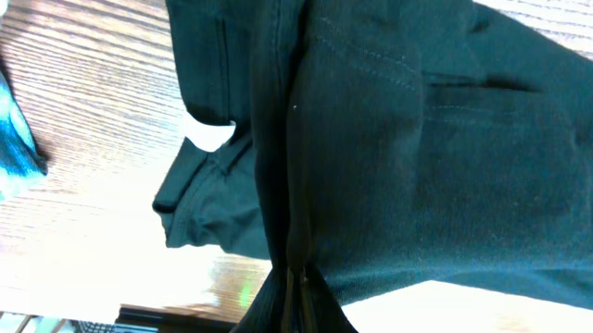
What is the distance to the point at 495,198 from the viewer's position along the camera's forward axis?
0.664 feet

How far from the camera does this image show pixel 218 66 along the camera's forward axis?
174 mm

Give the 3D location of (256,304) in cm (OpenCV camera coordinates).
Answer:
(-0.9, 2.9, 6.4)

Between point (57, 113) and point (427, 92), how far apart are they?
0.237 metres

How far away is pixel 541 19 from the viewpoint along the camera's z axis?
15.7 centimetres

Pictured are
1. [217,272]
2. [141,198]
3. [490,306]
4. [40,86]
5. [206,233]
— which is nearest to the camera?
[40,86]

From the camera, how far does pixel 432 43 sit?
0.163 metres

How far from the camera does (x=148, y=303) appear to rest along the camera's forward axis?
0.368m

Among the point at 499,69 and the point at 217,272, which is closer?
the point at 499,69

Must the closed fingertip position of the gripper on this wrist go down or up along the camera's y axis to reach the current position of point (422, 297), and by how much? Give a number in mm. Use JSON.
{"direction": "down", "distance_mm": 117}

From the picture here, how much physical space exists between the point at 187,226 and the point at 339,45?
0.637 feet

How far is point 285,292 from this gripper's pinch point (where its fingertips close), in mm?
24

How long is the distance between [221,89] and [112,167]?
0.379 ft

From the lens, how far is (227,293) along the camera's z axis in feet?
1.145

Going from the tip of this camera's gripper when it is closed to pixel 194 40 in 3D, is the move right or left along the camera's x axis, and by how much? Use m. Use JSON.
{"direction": "left", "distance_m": 0.056}

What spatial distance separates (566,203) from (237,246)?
0.844 feet

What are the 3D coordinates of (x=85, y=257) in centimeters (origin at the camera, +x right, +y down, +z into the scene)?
(-21.6, 9.2, 30.4)

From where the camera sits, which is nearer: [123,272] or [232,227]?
[232,227]

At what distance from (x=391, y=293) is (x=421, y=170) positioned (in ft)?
0.678

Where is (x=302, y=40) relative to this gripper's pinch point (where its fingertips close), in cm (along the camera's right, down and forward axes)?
(0.4, -10.2, 6.5)

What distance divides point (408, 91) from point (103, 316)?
0.455 metres

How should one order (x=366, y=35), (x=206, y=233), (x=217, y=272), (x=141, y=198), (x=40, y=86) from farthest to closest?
(x=217, y=272), (x=206, y=233), (x=141, y=198), (x=40, y=86), (x=366, y=35)

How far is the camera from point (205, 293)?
0.350 m

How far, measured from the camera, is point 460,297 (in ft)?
1.132

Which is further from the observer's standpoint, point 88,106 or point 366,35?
point 88,106

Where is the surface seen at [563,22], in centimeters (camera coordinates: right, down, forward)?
(14.1, -7.7, 15.8)

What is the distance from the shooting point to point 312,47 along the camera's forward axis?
0.159 metres
